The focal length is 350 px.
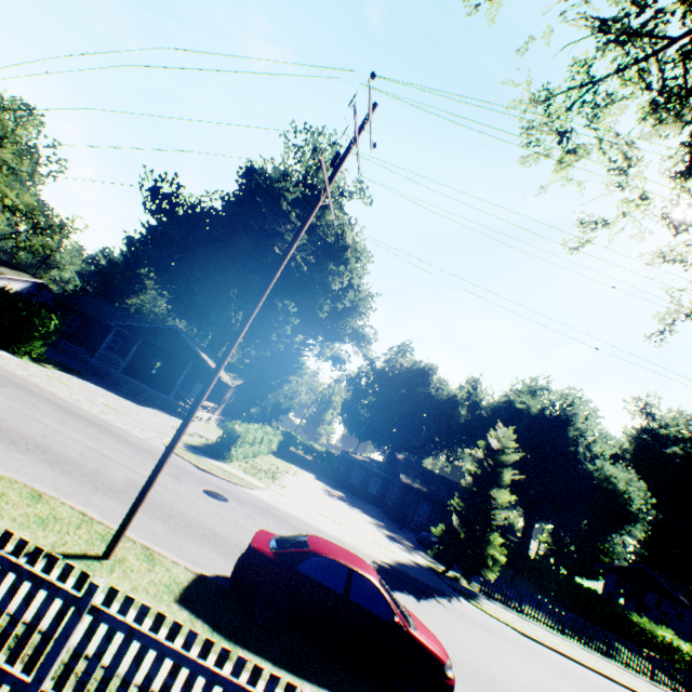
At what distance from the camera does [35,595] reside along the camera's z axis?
3676 mm

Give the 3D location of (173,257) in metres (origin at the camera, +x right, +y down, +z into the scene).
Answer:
(-19.94, -10.19, 40.00)

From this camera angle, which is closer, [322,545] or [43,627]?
[43,627]

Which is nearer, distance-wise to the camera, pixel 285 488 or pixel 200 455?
pixel 200 455

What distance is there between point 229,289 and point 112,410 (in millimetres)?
17153

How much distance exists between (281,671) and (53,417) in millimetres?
12497

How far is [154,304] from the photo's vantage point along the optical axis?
6700 centimetres

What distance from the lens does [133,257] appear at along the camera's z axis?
51.5m

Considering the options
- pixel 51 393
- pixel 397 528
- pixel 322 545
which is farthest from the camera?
pixel 397 528

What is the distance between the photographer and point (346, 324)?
174 feet

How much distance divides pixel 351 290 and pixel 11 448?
3936 centimetres

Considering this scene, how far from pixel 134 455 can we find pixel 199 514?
4.42m

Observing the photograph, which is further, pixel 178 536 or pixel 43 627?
pixel 178 536

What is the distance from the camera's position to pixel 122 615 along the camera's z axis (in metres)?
3.68

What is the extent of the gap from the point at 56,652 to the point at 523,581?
42293 millimetres

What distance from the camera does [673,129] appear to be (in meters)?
9.46

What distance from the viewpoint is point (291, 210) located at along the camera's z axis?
109ft

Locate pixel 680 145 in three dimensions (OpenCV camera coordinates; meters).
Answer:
(10.08, -6.04, 10.42)

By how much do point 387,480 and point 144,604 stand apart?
35094mm

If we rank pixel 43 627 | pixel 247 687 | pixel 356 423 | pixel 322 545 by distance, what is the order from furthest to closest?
1. pixel 356 423
2. pixel 322 545
3. pixel 43 627
4. pixel 247 687

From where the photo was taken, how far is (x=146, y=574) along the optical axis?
6348 millimetres

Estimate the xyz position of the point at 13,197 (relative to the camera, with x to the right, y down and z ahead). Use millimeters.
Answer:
(-57116, -25540, 59438)

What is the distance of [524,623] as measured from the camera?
1686 centimetres
